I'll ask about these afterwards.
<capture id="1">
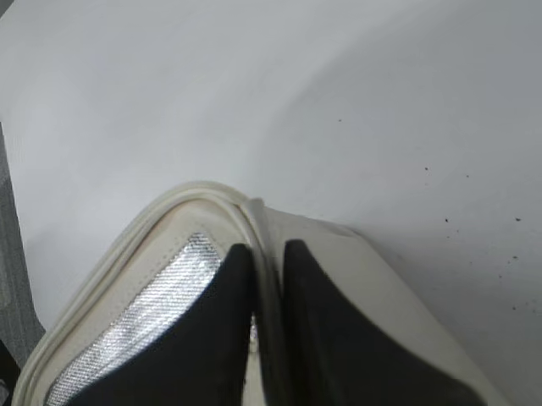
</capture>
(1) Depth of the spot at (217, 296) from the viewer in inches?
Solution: 3.4 inches.
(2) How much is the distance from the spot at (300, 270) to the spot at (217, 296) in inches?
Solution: 0.8 inches.
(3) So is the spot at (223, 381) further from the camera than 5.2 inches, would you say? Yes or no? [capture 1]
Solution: No.
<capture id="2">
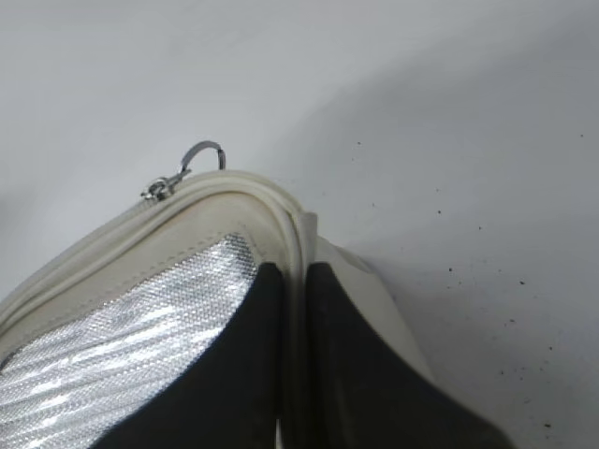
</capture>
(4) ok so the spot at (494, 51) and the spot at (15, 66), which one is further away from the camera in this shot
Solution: The spot at (15, 66).
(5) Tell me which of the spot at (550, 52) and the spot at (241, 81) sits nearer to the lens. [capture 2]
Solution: The spot at (550, 52).
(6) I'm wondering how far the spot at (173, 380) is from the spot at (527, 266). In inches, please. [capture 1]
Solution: 7.3 inches.
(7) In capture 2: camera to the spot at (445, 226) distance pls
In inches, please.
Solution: 8.0 inches.
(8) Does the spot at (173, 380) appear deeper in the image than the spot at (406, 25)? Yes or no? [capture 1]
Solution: No.
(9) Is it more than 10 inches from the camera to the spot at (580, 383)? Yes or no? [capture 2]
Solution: No.
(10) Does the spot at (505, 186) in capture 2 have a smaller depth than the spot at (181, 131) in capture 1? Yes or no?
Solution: Yes.
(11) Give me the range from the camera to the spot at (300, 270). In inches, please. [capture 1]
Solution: 3.9 inches.
